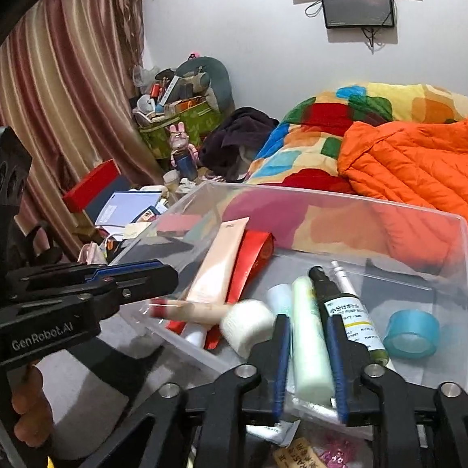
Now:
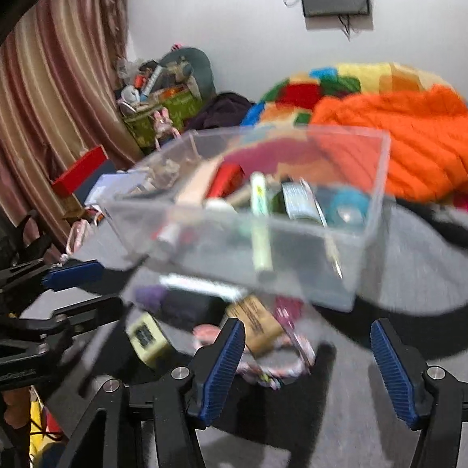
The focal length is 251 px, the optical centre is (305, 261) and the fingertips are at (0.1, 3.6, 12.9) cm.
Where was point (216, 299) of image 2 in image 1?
[261, 442]
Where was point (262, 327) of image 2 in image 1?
out of view
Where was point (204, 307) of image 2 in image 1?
[249, 454]
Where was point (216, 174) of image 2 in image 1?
[242, 242]
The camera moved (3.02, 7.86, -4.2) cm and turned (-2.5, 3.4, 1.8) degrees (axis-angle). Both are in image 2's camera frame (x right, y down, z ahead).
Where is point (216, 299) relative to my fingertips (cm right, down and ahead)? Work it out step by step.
Match in image 1: (261, 442)
Lens distortion: too large to triangulate
Depth by eye ≈ 16.0 cm
Right of the camera ≈ -6.0 cm
Down from the camera ≈ 2.5 cm
Offset = (right, down, depth) − fingertips = (-6.0, 2.5, 16.0) − (0.1, 3.6, 12.9) = (-6.1, -1.1, 3.1) cm
Between the fingers? no
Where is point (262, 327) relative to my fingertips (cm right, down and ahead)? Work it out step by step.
Match in image 1: out of view, so can't triangulate
Depth by eye ≈ 14.8 cm
Right of the camera = (x − centre x) × depth / focal length = (262 − 305) × 14.8 / 251 = -2.5 cm
Down from the camera = (y − centre y) × depth / focal length = (327 − 261) × 14.8 / 251 = 3.9 cm
Offset = (right, down, depth) − fingertips = (-2.5, 3.9, 14.8) − (0.1, 3.6, 12.9) = (-2.6, 0.3, 1.9) cm
Between the fingers? no
